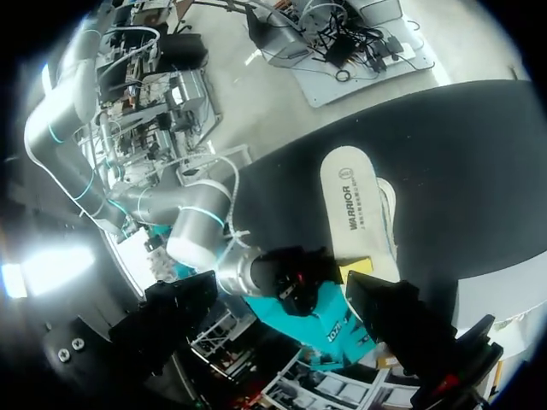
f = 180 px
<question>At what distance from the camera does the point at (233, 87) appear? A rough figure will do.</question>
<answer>129 cm</answer>
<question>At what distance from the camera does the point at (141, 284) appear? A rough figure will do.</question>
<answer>377 cm</answer>
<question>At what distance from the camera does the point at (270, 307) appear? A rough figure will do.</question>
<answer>73 cm</answer>
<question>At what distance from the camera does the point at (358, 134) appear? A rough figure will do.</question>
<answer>29 cm</answer>
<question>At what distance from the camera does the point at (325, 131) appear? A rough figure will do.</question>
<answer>33 cm</answer>
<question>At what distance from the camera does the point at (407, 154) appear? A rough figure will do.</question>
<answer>25 cm</answer>
